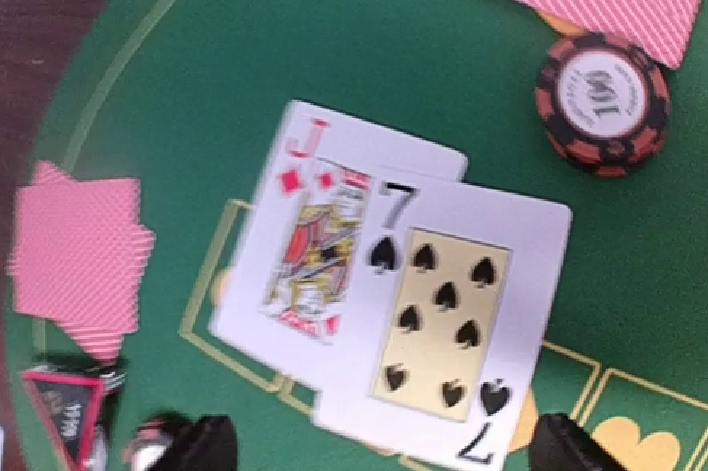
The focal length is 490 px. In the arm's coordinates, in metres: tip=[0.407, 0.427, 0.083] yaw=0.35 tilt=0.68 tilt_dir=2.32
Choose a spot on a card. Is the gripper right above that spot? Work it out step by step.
Card: at (458, 266)
Spot straight below the gripper: (437, 392)
Gap right in the image ≈ 0.008 m
Gap up in the image ≈ 0.040 m
Image right, in the arm's axes = (cos(yaw), sin(yaw)) = (cos(0.35), sin(0.35)) = (0.939, 0.343)
Image up, in the arm's axes = (-sin(yaw), cos(yaw)) = (-0.343, 0.939)
Move = gap right * image right + gap up * image up = 0.008 * (0.939, 0.343) + 0.040 * (-0.343, 0.939) = (-0.006, 0.040) m
Goal = tip + move = (0.407, 0.427) + (-0.006, 0.040) = (0.401, 0.467) m
Distance to move = sqrt((-0.006)^2 + 0.040^2) = 0.040 m
Lined up (within 0.02 m)? 0.040 >= 0.02, so no
